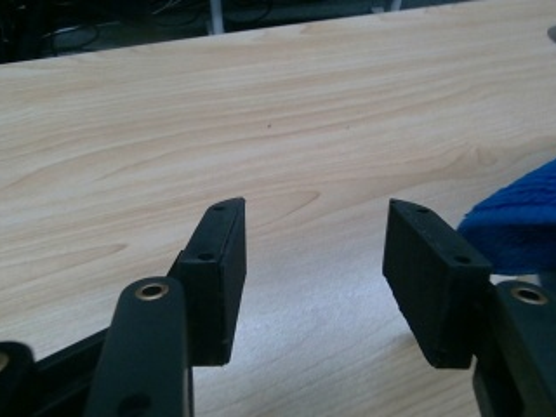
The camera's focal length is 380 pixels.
[request] Based on this photo, what's the distance between the spot at (311,19) and the spot at (337,242), in m? Reply in plain English.
[reply] They're about 1.717 m apart.
[request] What's the straight distance from the spot at (77,330) over to the spot at (13,54), in m? Reply in plain English.
[reply] Just about 1.373 m.
[request] Where along the depth axis is the spot at (13,54), counting from the camera, in m? Reply in plain English.
[reply] The spot at (13,54) sits about 1.174 m away.
[request] Which is the far one, the spot at (337,242) or the spot at (287,79)? Reply in plain English.
[reply] The spot at (287,79) is deeper.
[request] Which is the more distant of the spot at (259,89) and the spot at (311,19)? Reply in plain English.
[reply] The spot at (311,19), by depth.
